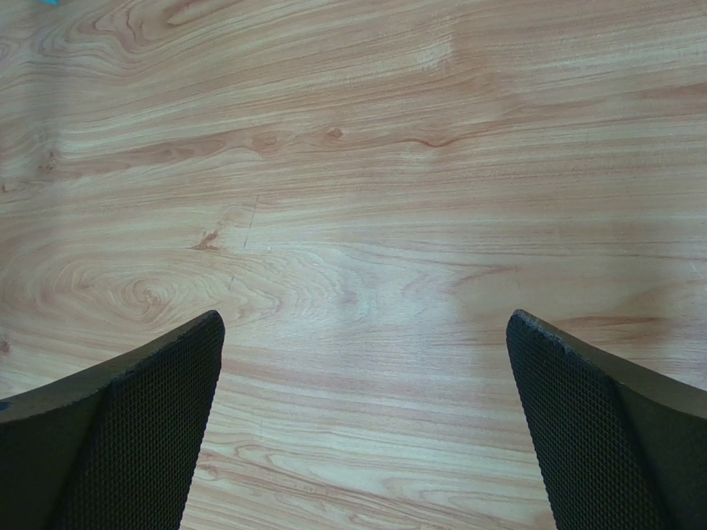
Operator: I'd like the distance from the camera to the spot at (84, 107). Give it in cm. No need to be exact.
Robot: roughly 38 centimeters
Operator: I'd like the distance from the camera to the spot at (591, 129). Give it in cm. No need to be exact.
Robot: roughly 20 centimeters
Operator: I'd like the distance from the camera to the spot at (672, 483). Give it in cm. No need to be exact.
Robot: roughly 7 centimeters
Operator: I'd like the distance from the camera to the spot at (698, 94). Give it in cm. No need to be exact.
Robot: roughly 18 centimeters
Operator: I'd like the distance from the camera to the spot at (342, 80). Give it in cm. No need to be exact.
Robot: roughly 26 centimeters
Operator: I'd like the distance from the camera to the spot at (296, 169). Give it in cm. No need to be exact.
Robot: roughly 27 centimeters
